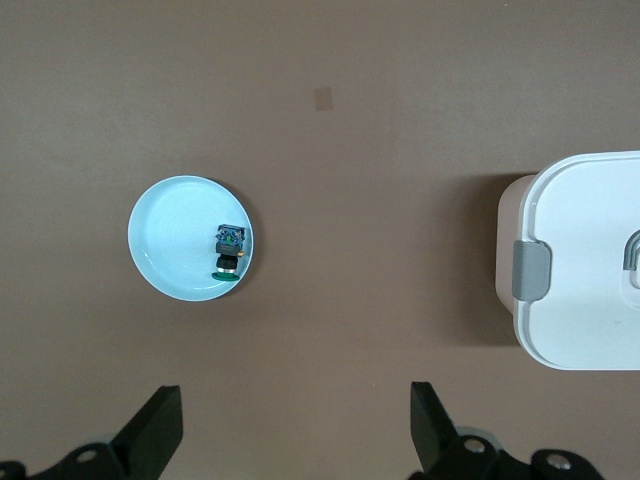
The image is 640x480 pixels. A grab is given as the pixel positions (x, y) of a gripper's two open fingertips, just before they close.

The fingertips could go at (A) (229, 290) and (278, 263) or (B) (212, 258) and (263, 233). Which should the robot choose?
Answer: B

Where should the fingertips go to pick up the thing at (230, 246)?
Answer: [[211, 281], [220, 300]]

